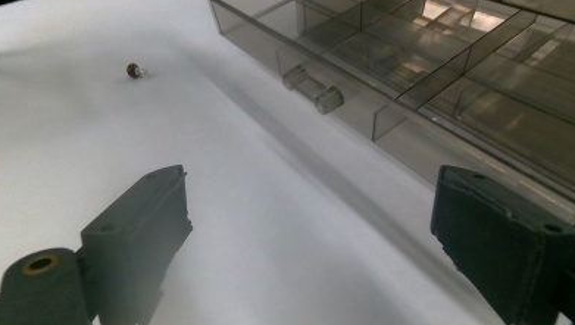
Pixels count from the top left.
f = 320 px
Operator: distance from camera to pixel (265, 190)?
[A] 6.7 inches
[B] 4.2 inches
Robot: A
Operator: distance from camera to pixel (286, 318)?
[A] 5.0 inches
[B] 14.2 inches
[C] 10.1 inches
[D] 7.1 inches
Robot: A
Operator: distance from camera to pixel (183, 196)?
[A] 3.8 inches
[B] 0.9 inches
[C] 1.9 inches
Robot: A
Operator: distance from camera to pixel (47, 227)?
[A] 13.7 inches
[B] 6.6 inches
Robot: B
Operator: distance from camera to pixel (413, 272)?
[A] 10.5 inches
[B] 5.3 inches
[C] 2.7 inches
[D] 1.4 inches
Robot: B
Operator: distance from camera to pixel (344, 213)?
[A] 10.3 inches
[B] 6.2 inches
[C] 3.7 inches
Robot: B
